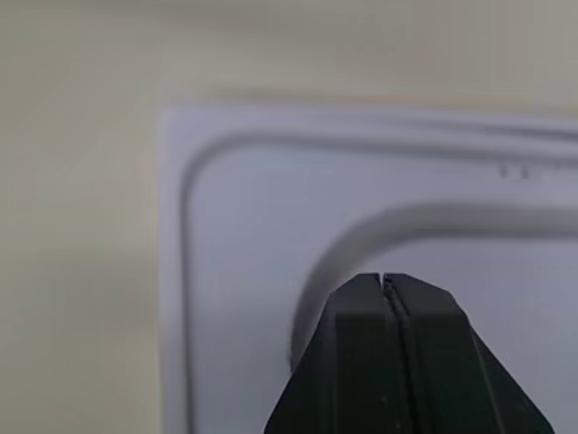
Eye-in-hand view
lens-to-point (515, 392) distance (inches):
2.6
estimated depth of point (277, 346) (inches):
3.9
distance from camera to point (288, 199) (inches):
4.3
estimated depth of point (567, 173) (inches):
4.9
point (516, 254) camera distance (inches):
4.7
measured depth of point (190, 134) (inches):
4.4
